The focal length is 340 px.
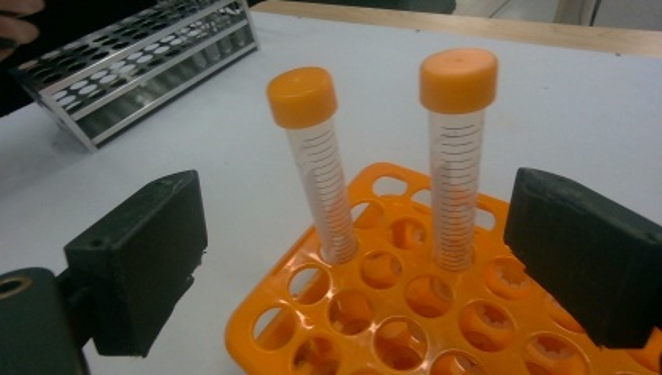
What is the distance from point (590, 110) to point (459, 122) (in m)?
0.235

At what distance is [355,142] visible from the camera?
0.286 meters

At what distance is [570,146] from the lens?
239 mm

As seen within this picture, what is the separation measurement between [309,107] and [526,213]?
0.212 feet

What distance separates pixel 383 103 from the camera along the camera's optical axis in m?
0.319

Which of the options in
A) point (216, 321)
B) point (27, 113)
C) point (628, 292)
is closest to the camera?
point (628, 292)

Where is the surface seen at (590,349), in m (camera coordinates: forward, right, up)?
(0.111, 0.086, -0.053)

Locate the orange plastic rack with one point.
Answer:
[258, 328]

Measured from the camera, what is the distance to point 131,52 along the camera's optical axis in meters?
0.344

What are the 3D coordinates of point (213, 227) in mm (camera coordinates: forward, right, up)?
(248, -86, -29)

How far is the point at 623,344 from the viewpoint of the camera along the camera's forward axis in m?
0.066

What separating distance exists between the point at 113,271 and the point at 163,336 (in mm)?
165

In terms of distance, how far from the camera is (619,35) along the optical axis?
0.366m

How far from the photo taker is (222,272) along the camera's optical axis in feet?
0.716

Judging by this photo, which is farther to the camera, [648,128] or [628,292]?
[648,128]

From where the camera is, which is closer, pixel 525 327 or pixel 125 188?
pixel 525 327

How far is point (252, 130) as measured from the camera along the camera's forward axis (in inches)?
12.81
